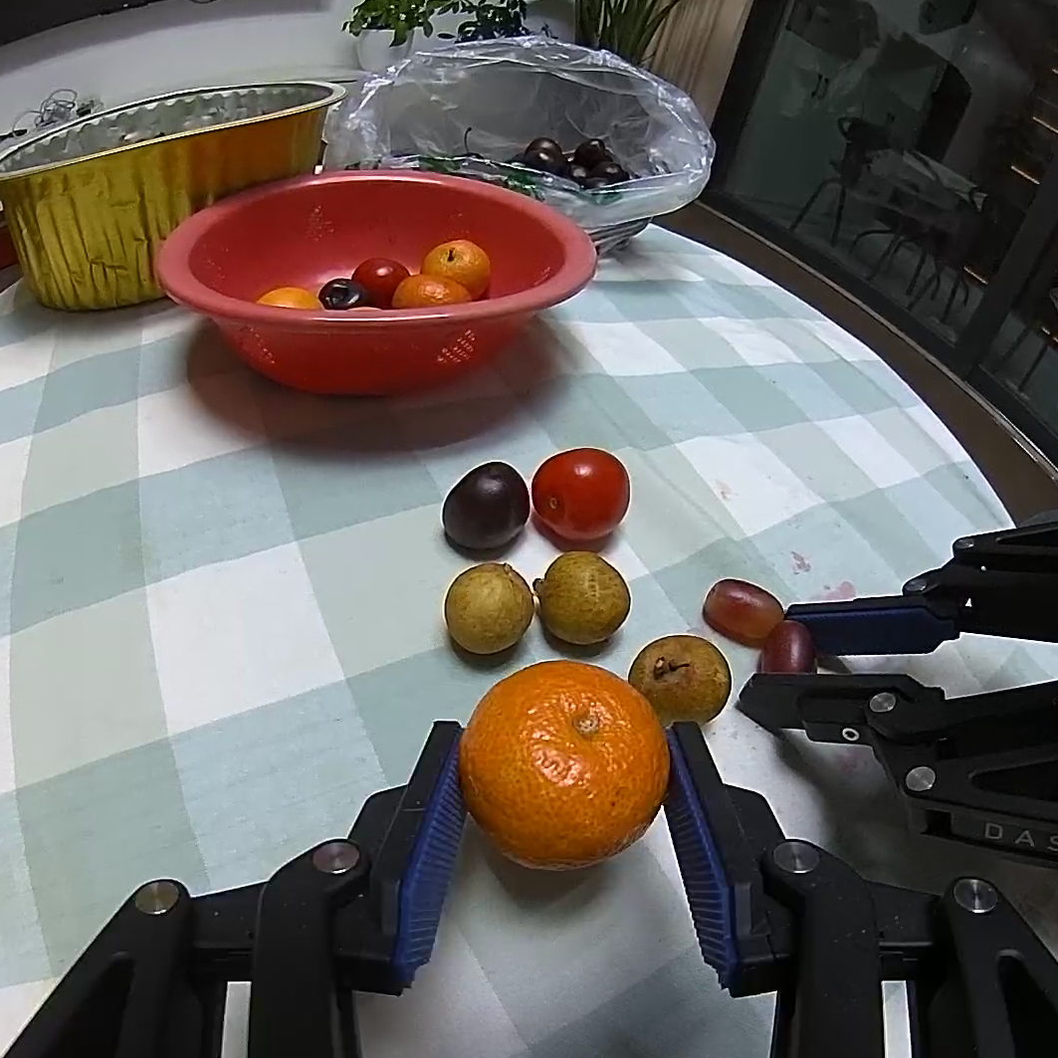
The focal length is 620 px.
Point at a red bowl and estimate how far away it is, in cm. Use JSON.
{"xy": [303, 231], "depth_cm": 27.3}
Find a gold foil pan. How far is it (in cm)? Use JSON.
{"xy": [153, 159], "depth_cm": 18.9}
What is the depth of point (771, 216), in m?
2.300
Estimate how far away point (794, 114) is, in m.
2.027
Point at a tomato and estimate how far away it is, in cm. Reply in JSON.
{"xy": [579, 487], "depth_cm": 19.6}
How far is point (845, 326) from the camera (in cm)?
172.3
